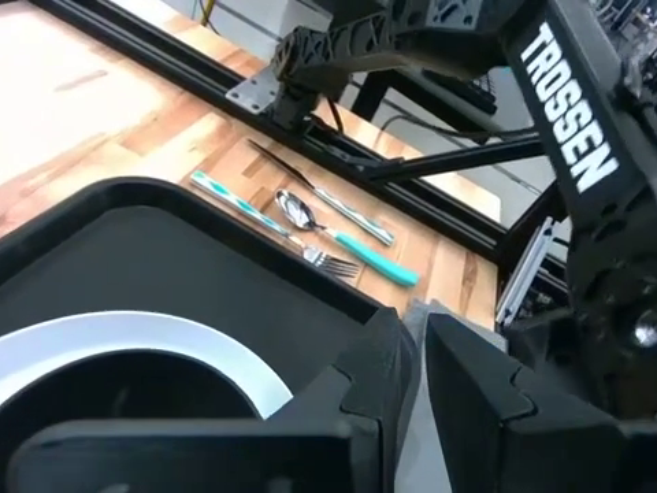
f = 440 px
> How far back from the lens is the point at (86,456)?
37 mm
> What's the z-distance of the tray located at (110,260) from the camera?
410 mm
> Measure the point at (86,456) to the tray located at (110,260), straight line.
410 mm
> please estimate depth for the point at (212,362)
368 mm
